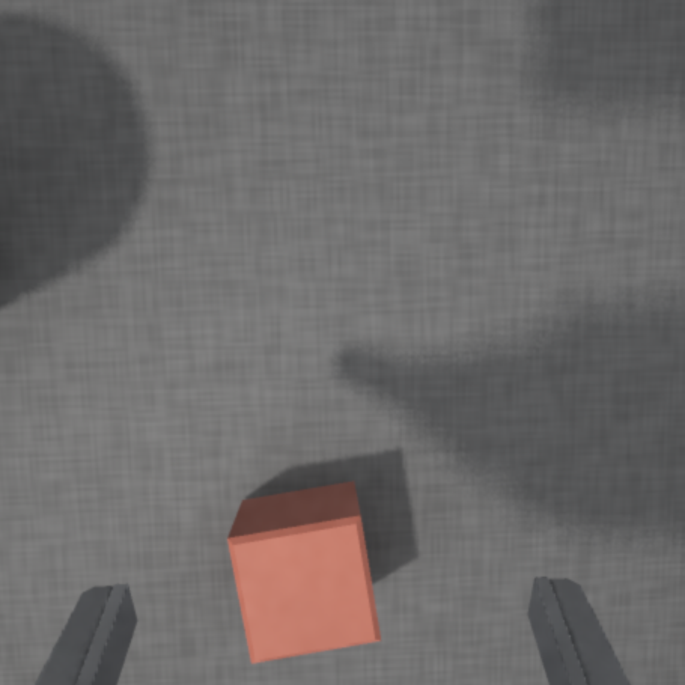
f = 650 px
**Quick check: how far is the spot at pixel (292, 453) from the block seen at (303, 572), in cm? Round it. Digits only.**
4

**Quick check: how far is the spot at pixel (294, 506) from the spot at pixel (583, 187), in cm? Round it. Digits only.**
12

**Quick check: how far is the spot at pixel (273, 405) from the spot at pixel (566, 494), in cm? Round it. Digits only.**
9

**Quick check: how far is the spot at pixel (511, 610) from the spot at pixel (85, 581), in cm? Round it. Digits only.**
13

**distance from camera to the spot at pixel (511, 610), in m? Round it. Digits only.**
0.20

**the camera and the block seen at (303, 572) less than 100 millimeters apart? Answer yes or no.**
no

